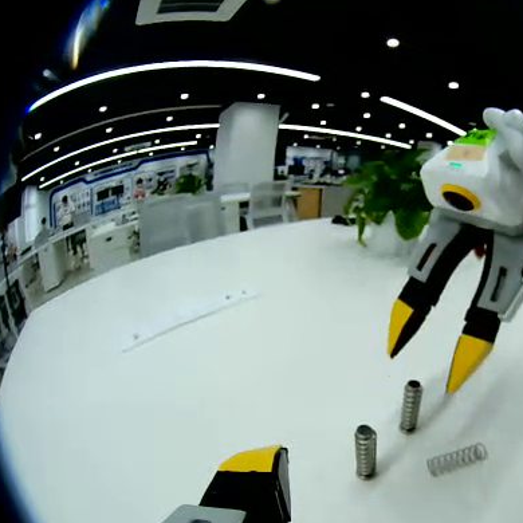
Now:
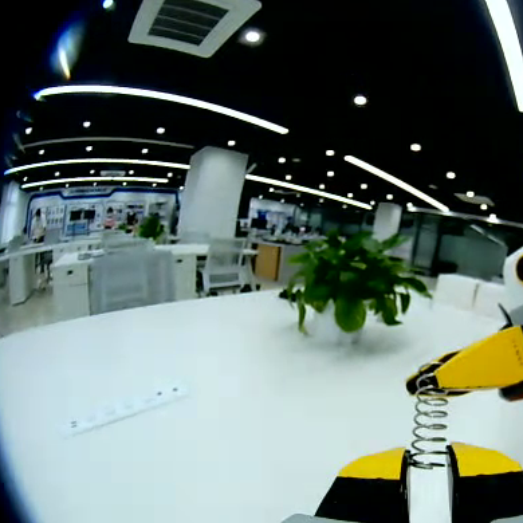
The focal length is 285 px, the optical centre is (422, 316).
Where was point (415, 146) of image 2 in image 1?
[452, 84]
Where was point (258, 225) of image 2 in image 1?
[295, 172]
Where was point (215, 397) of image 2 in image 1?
[283, 295]
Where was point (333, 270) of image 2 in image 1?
[392, 183]
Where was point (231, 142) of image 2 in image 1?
[260, 95]
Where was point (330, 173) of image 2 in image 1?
[366, 115]
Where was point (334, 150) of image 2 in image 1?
[369, 92]
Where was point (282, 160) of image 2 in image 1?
[315, 106]
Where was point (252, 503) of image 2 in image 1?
[326, 370]
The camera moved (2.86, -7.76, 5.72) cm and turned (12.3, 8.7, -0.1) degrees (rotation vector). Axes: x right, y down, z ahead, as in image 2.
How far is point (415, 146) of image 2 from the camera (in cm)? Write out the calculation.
Same point in image 1: (452, 84)
Lens distortion: too large to triangulate
Depth ≈ 417.8 cm
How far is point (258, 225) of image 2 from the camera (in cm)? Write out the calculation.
Same point in image 1: (295, 172)
Lens distortion: too large to triangulate
Depth ≈ 531.3 cm
